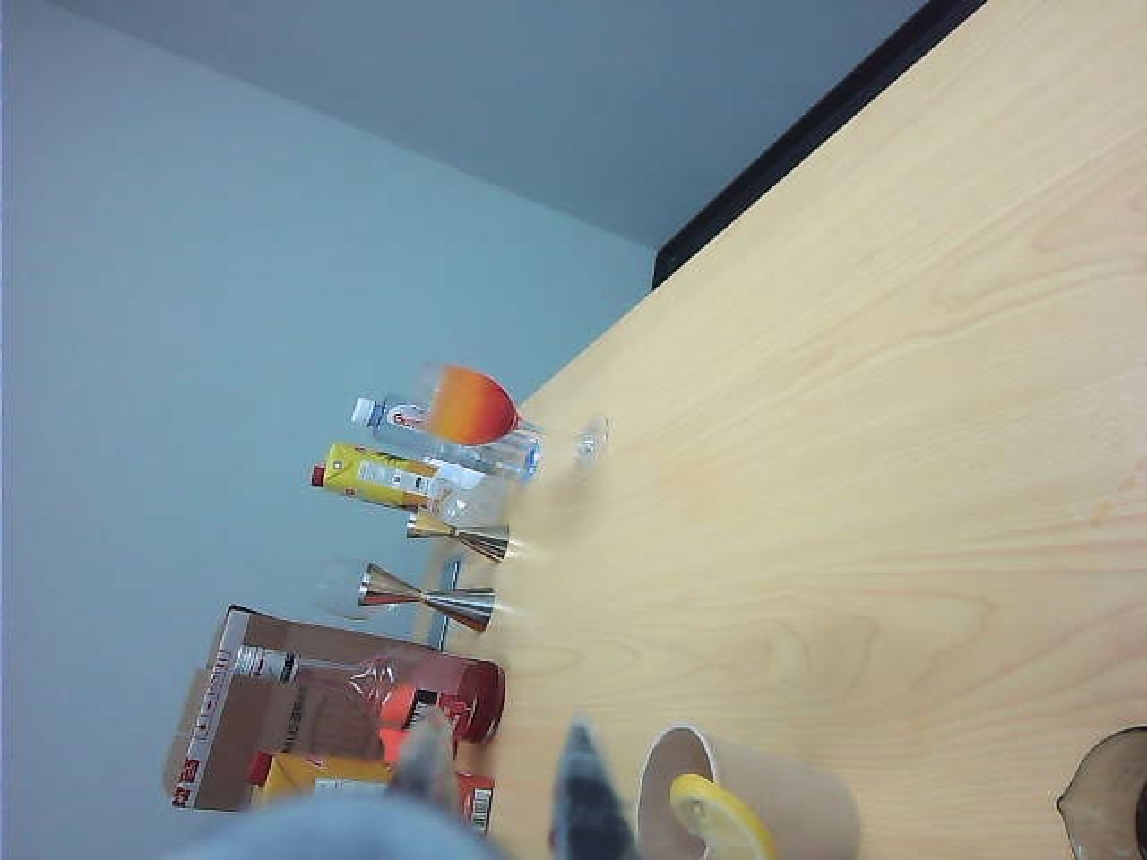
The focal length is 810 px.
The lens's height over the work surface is 32.5 cm.
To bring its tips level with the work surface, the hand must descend 28.9 cm.
